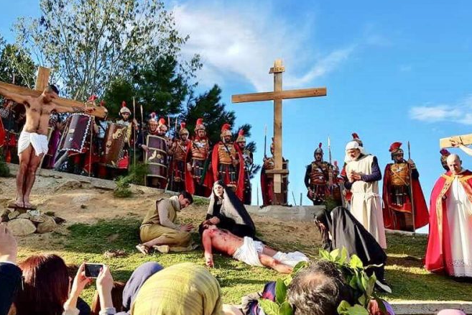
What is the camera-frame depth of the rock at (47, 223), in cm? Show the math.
Edges: (36, 225), (57, 225)
Actual size across the view: about 32.7 cm
Apparent size = 57 - 36 = 21 px
Focal length: about 470 px
Distance = focal length * actual size / apparent size = 470 * 32.7 / 21 = 731.9 cm
